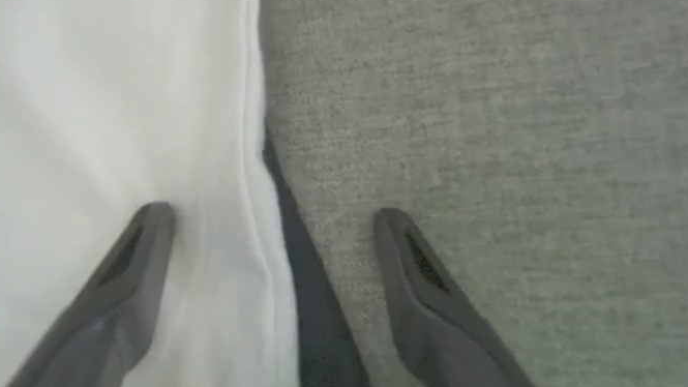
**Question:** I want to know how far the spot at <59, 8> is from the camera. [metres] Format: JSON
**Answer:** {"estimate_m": 0.118}

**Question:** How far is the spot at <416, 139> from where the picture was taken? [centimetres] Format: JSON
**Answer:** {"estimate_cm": 10.3}

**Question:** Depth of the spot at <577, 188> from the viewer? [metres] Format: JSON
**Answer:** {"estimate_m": 0.098}

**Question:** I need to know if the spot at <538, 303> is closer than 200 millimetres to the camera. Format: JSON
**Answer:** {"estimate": true}

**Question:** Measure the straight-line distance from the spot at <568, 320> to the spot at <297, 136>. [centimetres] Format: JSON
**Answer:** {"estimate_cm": 5.9}

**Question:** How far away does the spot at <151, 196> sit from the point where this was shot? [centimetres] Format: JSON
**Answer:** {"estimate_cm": 10.9}

